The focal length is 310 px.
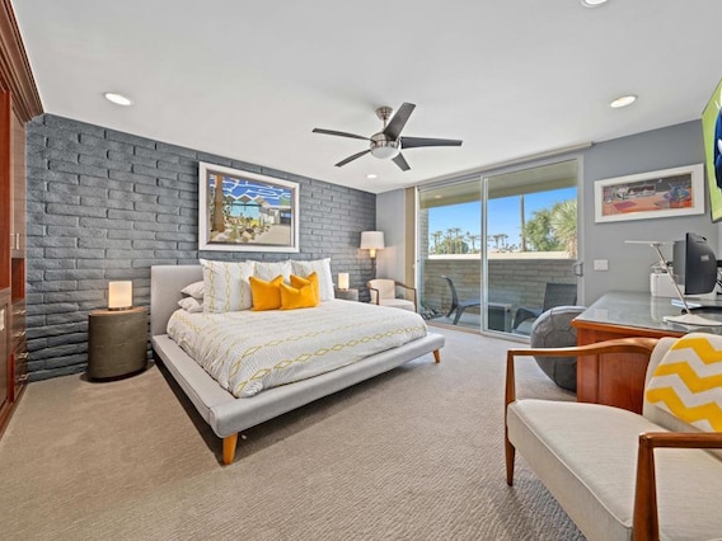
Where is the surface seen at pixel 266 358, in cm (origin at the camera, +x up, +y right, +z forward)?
(-56, -60, 197)

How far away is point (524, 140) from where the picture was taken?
343 centimetres

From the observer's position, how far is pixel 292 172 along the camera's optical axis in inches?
182

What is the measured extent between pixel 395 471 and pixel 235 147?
362cm

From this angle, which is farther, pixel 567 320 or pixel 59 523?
pixel 567 320

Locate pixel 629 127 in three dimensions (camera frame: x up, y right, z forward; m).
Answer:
(1.45, 2.73, 3.13)

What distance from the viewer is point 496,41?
1.91 metres

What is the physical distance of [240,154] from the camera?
389 centimetres

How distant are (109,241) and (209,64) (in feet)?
7.03

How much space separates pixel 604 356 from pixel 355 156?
2669mm

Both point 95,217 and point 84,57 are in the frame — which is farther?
point 95,217

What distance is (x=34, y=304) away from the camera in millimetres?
2819

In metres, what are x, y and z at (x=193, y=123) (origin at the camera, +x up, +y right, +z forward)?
(1.43, -1.63, 3.05)

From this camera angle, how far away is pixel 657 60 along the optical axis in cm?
207

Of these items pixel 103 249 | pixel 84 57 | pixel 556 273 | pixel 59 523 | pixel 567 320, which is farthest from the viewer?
pixel 556 273

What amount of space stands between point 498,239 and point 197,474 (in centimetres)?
429

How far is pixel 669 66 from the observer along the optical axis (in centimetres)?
214

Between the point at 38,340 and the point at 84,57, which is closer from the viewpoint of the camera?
the point at 84,57

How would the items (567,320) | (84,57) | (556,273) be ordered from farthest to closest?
(556,273) → (567,320) → (84,57)

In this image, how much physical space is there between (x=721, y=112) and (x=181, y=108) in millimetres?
4051

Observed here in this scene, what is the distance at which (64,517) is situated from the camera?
136 centimetres

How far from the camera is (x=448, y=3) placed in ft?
5.39

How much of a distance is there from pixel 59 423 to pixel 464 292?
4.68m
